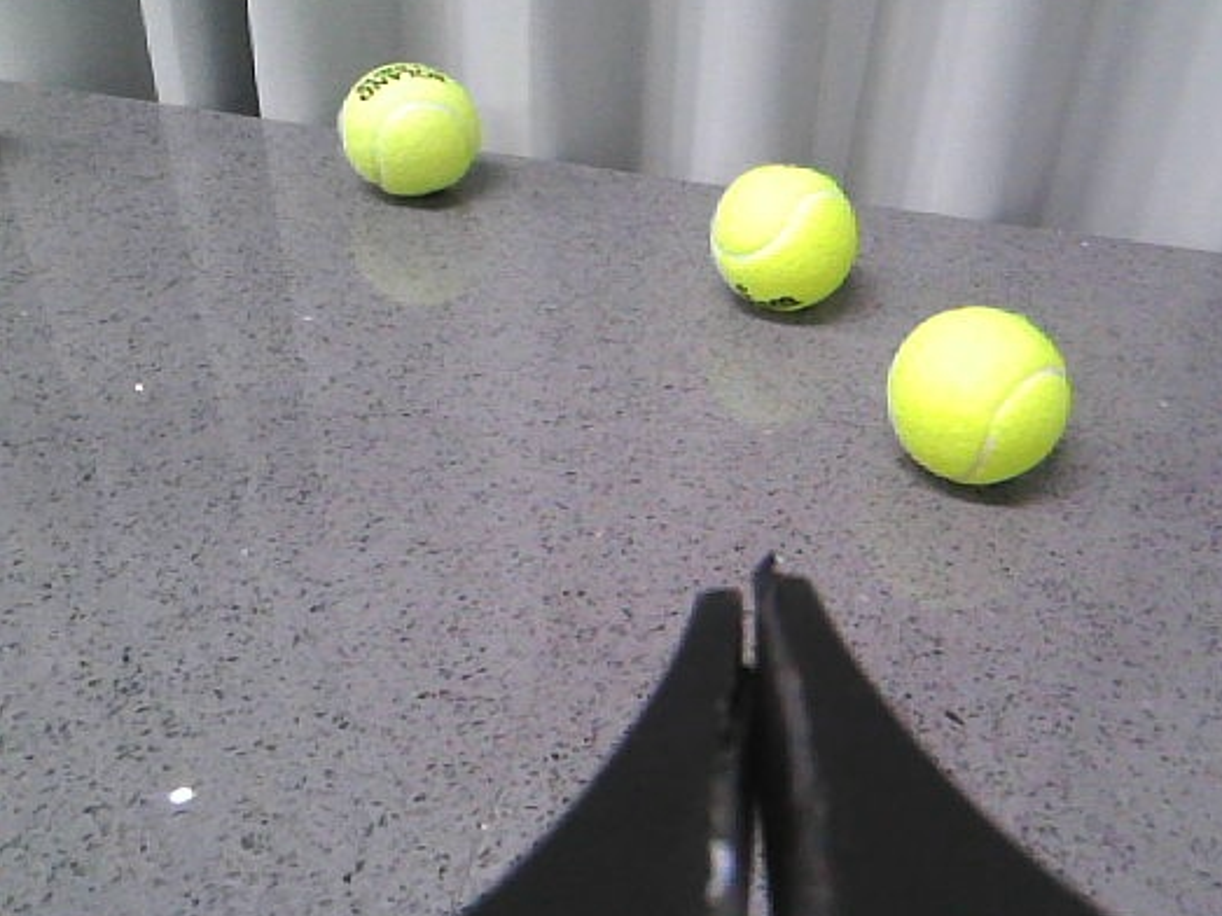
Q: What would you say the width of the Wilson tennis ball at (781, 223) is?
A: 6.6 cm
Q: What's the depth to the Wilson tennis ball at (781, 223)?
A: 50.4 cm
